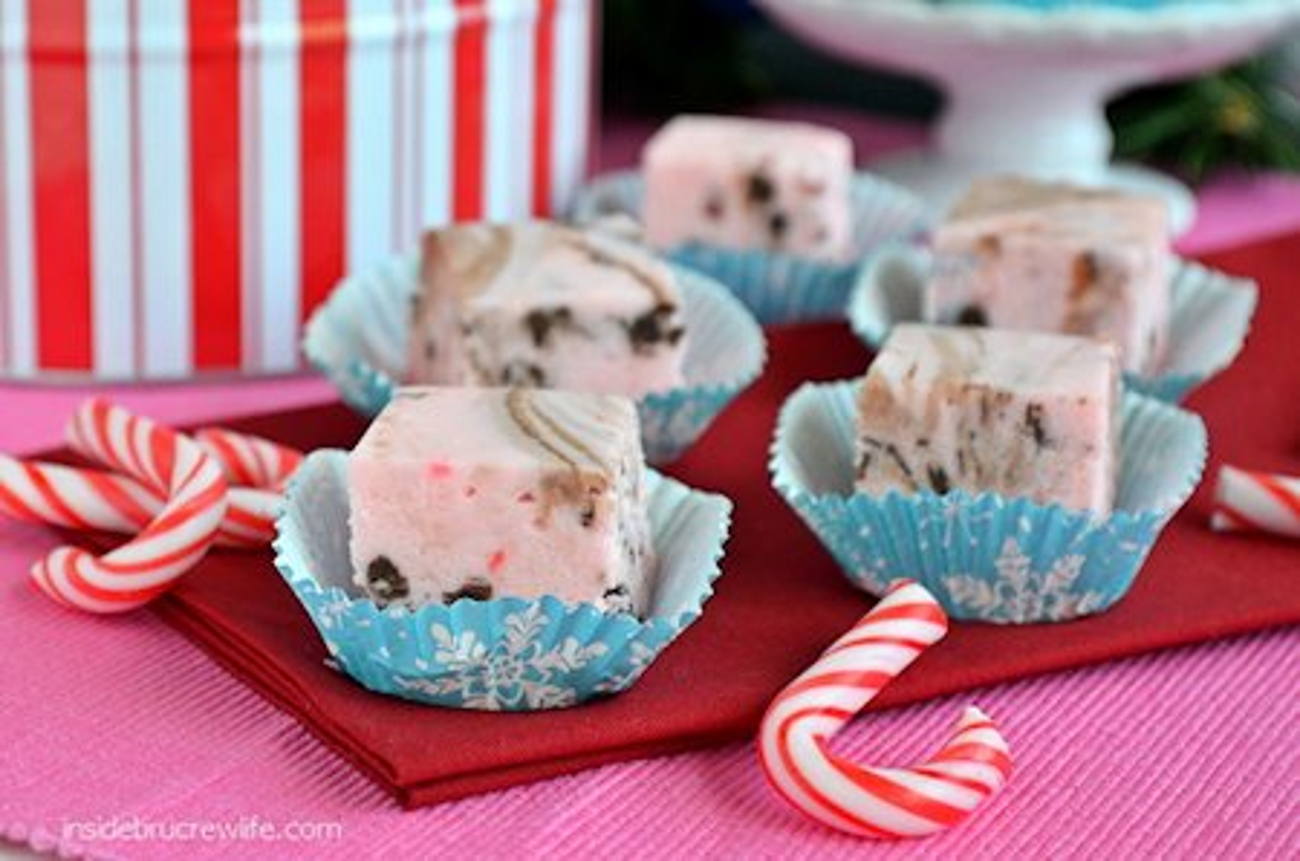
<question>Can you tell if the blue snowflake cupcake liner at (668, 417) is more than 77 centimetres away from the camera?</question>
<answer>no</answer>
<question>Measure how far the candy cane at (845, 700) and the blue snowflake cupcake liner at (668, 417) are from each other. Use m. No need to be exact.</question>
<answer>I'd say 0.07 metres.</answer>
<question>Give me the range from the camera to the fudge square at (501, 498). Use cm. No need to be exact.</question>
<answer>Close to 40 centimetres.</answer>
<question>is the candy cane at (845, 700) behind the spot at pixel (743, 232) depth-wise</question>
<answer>no</answer>
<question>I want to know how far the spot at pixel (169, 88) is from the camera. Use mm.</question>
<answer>483 millimetres, roughly.</answer>
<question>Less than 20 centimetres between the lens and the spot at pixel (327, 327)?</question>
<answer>no</answer>
